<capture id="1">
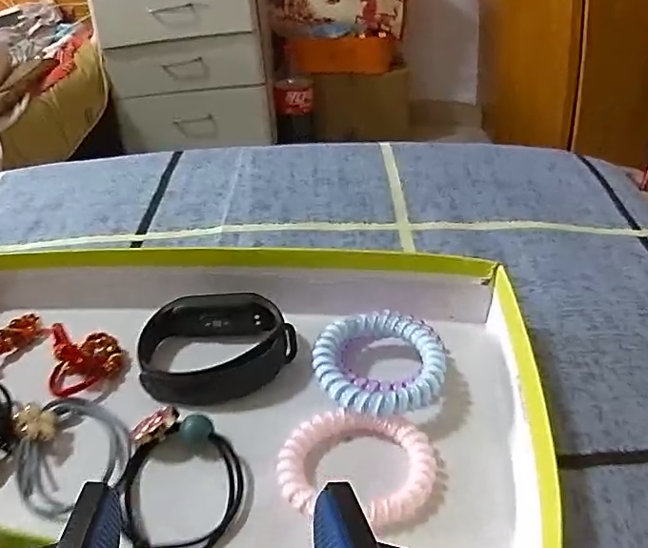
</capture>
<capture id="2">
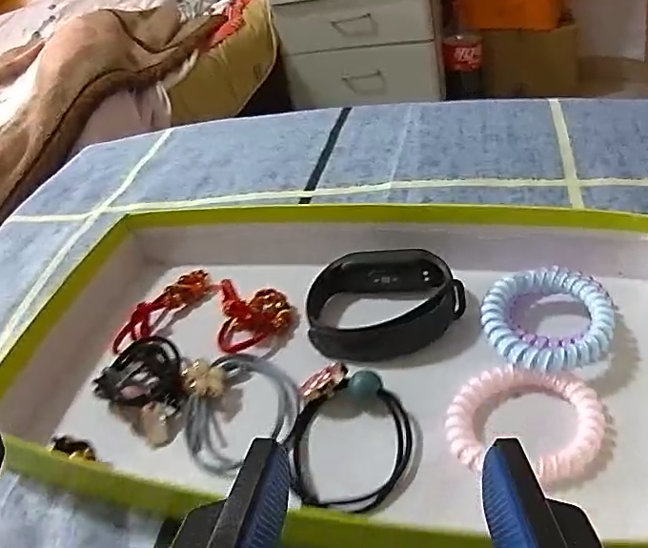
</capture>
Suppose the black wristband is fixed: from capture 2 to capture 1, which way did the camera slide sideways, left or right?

Right

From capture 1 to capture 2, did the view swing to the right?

No

